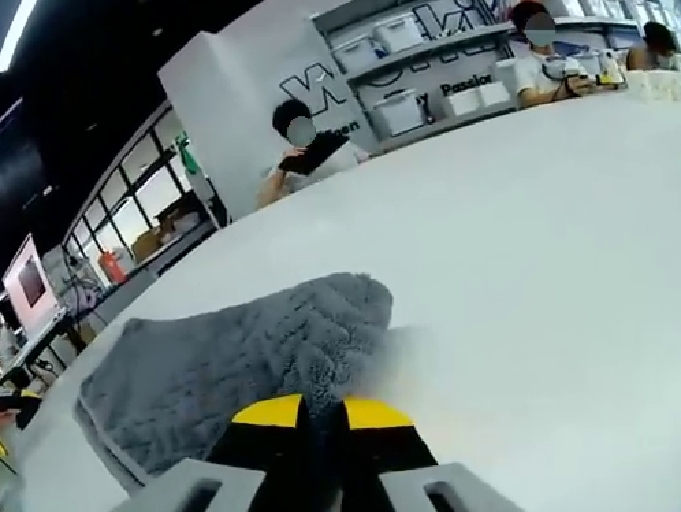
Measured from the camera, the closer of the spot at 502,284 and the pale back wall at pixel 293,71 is the spot at 502,284.
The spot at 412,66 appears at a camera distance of 2.06 m.
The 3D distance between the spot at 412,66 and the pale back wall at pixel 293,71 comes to 1.07 m.
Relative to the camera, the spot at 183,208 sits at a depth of 3.00 m.
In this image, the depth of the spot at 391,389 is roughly 0.14 m.
